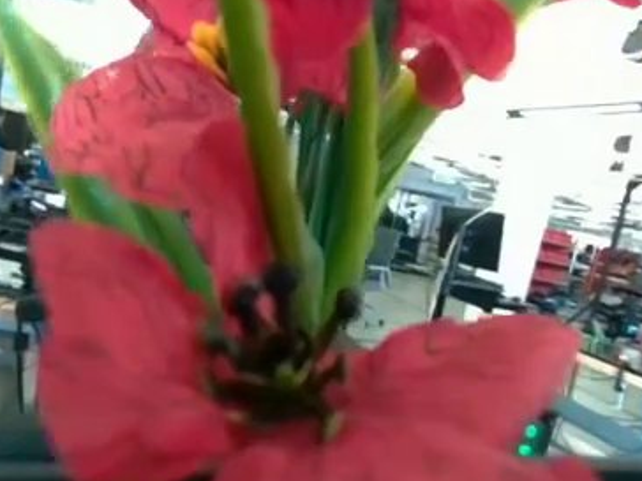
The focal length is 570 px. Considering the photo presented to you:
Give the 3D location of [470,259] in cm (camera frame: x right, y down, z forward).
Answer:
(93.4, 12.6, 390.6)

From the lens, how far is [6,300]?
1716 millimetres

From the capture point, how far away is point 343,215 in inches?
3.65

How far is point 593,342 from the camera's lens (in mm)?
3396

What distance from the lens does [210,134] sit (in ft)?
0.273

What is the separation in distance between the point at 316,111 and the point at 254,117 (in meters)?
0.011

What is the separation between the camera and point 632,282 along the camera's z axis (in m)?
3.744

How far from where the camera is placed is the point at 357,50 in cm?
9.1

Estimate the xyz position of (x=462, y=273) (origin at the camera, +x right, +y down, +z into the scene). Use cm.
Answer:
(89.4, 21.8, 391.6)

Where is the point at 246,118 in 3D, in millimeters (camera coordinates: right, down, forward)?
(-11, -18, 85)

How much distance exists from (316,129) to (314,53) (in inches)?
0.45

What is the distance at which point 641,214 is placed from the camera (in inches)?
153.31

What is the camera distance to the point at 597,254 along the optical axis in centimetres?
395.8

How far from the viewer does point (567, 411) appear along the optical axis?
3.250 metres
